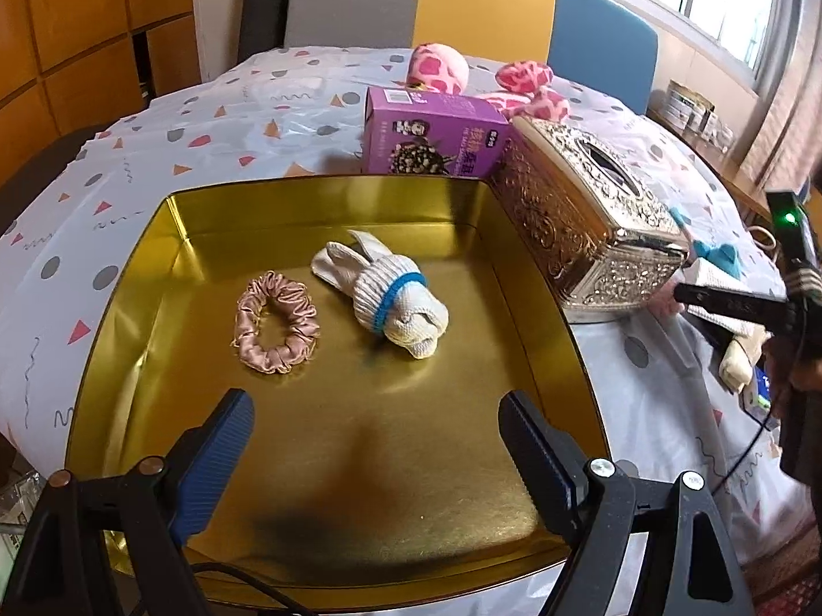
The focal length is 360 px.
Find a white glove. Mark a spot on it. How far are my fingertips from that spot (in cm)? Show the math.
Where the fingertips would meet: at (374, 387), depth ≈ 13.1 cm
White glove: at (393, 301), depth ≈ 20.4 cm
Ahead = object depth - fingertip depth = 20.4 - 13.1 = 7.3 cm
Right of the fingertips ≈ 1.1 cm
Down from the fingertips ≈ -3.1 cm
Distance = √(ahead² + right² + down²) = √(7.3² + 1.1² + (-3.1)²) = 8.0 cm
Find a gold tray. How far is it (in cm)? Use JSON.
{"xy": [376, 486], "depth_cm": 17.7}
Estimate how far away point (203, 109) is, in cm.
49.0
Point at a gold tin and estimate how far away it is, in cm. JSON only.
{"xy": [601, 236], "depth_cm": 19.1}
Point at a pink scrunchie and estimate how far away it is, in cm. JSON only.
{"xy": [274, 288], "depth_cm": 23.1}
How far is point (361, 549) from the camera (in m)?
0.15
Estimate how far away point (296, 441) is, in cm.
19.1
